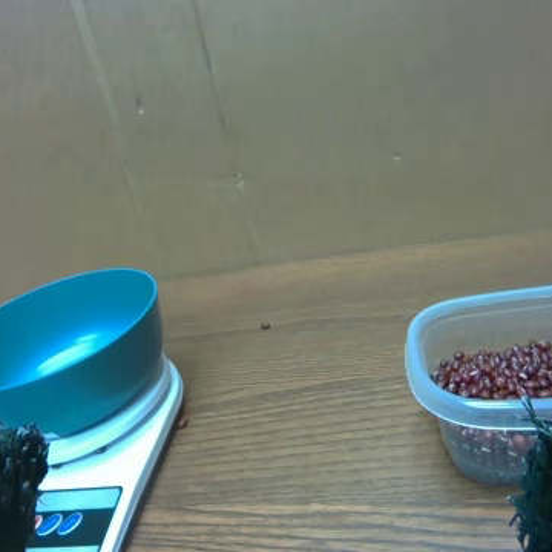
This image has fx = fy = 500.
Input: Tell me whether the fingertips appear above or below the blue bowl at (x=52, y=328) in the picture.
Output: below
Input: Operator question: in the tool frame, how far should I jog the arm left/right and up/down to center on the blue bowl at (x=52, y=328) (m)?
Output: 0.216 m to the left; 0.161 m down
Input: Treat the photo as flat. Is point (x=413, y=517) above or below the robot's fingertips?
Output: below
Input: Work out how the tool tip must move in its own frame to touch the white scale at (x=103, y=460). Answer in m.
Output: 0.131 m to the left; 0.192 m down; 0.188 m forward
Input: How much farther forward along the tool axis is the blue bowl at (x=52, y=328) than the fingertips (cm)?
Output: ~31.4 cm
